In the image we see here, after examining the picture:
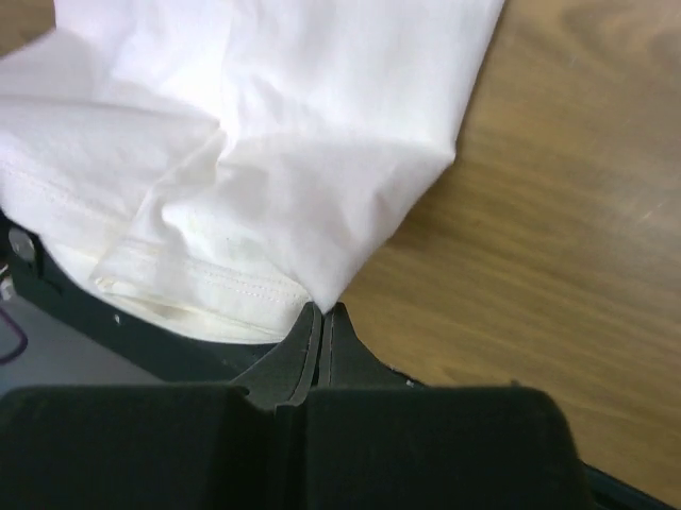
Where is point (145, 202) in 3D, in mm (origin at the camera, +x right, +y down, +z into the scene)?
(-80, -22, 168)

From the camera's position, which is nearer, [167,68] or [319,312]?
[319,312]

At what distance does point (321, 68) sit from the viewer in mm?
173

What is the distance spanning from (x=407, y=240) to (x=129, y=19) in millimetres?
173

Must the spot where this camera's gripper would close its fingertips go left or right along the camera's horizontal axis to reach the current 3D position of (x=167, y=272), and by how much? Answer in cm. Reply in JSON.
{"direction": "left", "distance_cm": 6.2}

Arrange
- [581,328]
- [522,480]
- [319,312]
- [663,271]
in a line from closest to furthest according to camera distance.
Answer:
[522,480] < [319,312] < [663,271] < [581,328]

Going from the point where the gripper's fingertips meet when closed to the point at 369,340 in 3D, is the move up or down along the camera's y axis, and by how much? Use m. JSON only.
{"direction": "down", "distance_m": 0.028}

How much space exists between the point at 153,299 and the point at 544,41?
0.574 ft

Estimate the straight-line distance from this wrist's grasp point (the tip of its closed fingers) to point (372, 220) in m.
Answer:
0.040

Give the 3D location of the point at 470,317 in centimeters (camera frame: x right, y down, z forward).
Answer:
(6.3, 3.0, 20.7)

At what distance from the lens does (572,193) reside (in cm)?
16.4

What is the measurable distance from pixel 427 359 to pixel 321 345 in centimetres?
14.2

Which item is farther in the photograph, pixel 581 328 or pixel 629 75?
pixel 581 328

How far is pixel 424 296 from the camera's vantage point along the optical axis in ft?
0.698

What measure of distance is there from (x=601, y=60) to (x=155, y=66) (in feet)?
0.633

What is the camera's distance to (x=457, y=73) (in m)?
0.157

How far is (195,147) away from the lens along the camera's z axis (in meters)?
0.190

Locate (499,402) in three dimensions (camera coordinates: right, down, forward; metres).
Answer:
(0.013, 0.012, 0.033)

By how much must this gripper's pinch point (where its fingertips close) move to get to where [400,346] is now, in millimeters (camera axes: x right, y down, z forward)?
(38, 30, 84)

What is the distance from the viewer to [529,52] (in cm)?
15.0

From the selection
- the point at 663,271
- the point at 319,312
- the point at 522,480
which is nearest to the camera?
the point at 522,480

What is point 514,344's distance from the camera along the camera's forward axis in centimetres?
20.4

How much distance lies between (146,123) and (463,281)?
16.6 cm

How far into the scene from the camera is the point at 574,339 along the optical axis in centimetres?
19.0

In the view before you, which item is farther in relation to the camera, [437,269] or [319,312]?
[437,269]

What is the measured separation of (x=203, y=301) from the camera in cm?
16.0

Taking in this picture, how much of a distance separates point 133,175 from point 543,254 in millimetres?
180
